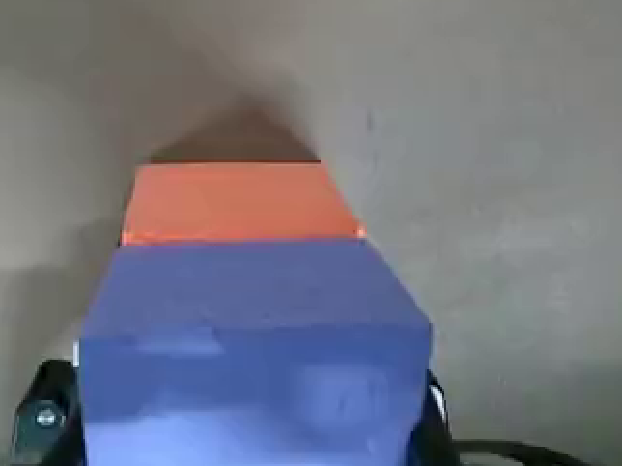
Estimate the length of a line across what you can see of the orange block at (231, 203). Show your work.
Actual span ≈ 5.9 cm
Endpoints: (128, 203), (344, 203)
Span in pixels = 344 - 128 = 216 px
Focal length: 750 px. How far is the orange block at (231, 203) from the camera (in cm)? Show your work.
Distance = focal length × actual span / span in pixels = 750 × 5.9 / 216 = 20.5 cm
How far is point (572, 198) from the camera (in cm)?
25.9
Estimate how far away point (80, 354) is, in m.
0.117
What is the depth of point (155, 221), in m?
0.184
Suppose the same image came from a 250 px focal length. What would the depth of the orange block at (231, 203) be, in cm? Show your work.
Distance = focal length × actual span / span in pixels = 250 × 5.9 / 216 = 6.8 cm
